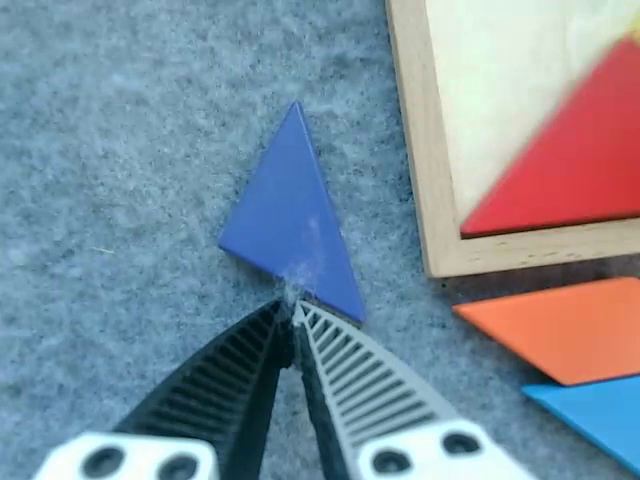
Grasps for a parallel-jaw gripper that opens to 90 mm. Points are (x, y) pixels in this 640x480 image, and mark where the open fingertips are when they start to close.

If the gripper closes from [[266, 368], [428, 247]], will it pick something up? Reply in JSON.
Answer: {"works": false, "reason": "blocked"}

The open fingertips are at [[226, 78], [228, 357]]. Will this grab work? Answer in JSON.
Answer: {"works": false, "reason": "slips"}

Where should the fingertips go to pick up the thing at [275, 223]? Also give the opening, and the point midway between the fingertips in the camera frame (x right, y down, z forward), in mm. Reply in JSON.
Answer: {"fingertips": [[184, 252], [371, 196]], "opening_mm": 56, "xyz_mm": [-12, -5, 128]}

